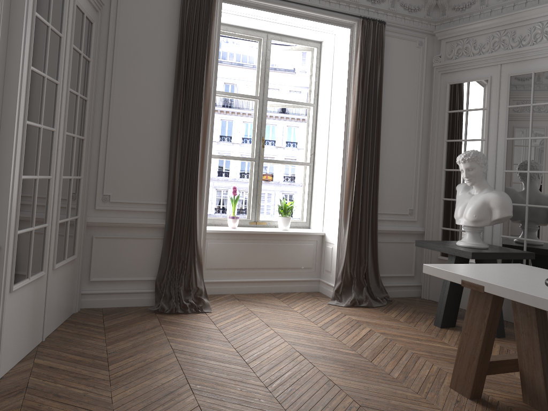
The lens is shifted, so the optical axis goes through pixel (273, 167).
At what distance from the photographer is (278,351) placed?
3471mm

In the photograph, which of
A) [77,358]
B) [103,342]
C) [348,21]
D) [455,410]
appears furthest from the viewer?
[348,21]

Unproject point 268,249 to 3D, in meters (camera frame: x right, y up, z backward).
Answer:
(-0.06, -0.92, -5.29)

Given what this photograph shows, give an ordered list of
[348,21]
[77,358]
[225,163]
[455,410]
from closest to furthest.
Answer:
1. [455,410]
2. [77,358]
3. [348,21]
4. [225,163]

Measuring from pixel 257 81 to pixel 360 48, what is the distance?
129cm

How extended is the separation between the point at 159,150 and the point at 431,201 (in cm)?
314

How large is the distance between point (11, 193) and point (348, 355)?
2.52 metres

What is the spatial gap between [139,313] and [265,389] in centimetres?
179

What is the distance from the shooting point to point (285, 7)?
496cm

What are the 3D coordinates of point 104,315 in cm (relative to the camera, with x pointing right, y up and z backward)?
(-146, -128, -407)

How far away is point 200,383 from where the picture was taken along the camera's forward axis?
9.37 ft

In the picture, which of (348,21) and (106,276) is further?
(348,21)

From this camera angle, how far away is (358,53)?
17.1 ft

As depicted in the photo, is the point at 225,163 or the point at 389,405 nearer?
the point at 389,405

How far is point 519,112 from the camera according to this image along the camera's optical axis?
4792 millimetres

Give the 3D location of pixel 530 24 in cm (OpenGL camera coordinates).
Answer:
(258, 143, -475)

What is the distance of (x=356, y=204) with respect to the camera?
5.14 m

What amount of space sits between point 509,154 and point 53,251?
14.2 feet

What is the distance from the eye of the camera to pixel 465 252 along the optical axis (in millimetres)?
4124

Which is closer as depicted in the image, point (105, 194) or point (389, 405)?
point (389, 405)

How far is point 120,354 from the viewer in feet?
10.6

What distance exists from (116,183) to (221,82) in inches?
173

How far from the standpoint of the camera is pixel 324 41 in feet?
19.1
